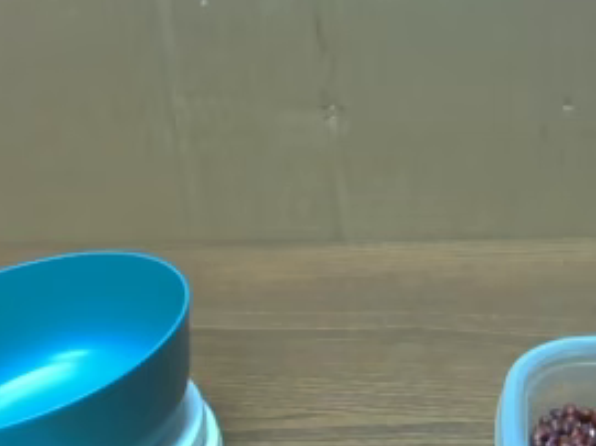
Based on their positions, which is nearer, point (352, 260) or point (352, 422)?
point (352, 422)

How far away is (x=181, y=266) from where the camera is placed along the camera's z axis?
2.139 feet

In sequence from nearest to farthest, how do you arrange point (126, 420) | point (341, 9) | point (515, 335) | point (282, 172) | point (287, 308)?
point (126, 420)
point (515, 335)
point (287, 308)
point (341, 9)
point (282, 172)

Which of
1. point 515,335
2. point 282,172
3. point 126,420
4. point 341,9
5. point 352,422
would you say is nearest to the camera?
point 126,420

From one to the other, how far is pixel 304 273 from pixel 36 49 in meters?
0.325

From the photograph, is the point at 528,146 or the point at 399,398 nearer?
the point at 399,398

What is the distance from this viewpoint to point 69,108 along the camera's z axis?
682 millimetres

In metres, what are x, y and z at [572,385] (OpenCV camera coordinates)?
(0.126, 0.075, 0.319)

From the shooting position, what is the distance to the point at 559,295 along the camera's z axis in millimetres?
508

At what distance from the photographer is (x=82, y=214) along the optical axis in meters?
0.724

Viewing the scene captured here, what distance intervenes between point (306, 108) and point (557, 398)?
1.205 ft

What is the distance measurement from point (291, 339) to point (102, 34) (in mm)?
334

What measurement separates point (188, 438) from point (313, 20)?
370 millimetres

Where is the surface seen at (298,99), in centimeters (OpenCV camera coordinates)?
(0.0, -10.5, 62.0)

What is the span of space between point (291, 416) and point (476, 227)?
27.7cm

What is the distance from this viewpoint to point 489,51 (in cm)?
56.2

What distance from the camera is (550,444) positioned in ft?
0.974

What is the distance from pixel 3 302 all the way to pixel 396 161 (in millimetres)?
340

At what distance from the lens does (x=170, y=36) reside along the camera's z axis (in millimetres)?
629

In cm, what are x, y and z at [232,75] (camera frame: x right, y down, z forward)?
(-5.7, -12.6, 62.7)

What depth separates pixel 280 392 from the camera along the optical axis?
0.445 m

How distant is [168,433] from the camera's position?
0.345 m
